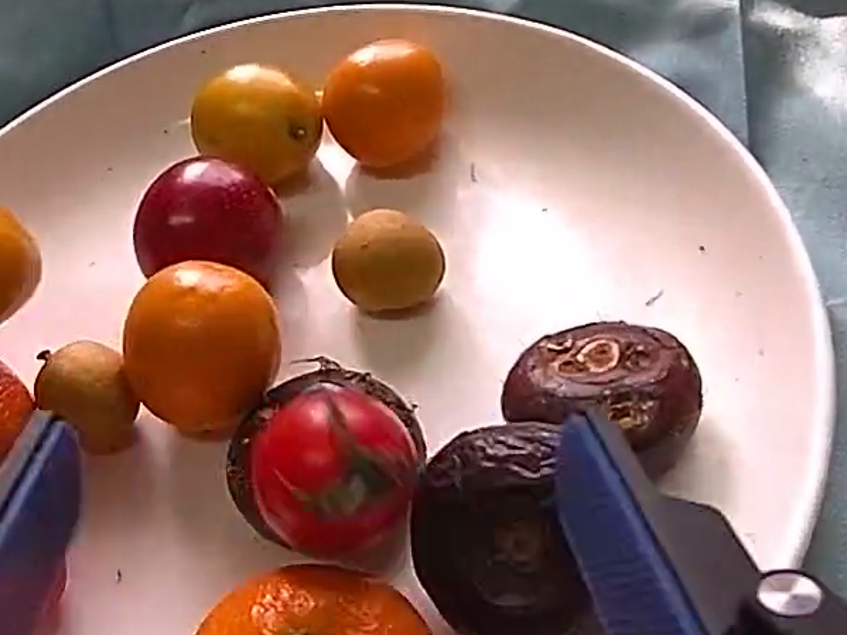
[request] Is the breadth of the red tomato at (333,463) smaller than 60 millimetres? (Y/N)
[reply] Y
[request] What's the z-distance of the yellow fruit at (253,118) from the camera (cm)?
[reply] 24.6 centimetres
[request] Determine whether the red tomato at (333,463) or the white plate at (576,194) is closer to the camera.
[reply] the red tomato
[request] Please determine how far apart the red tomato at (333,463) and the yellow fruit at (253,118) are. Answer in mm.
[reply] 110 millimetres
